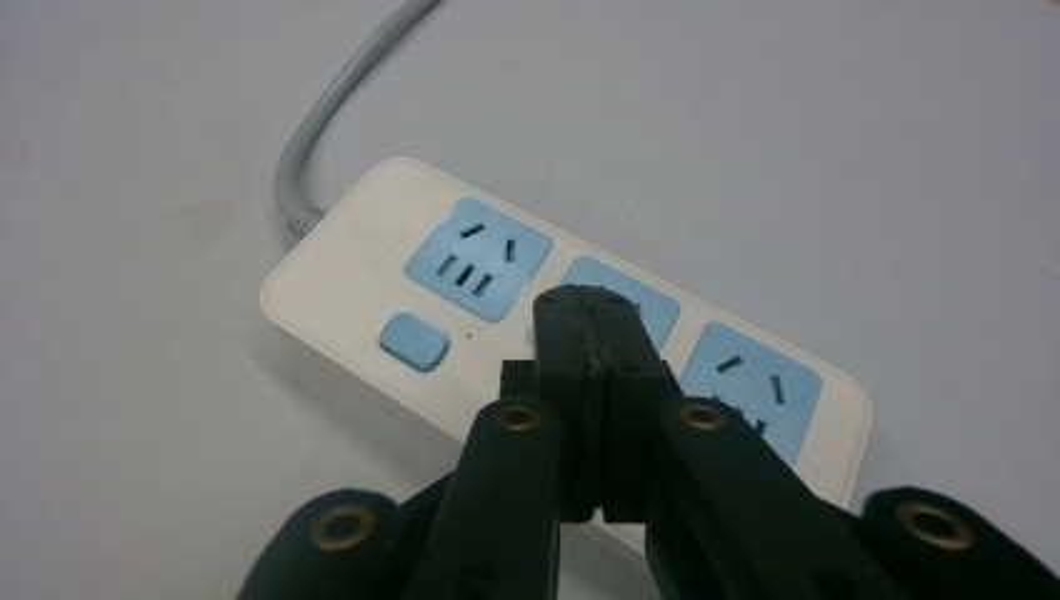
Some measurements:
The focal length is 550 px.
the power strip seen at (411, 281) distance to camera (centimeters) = 16
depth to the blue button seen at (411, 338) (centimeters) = 15
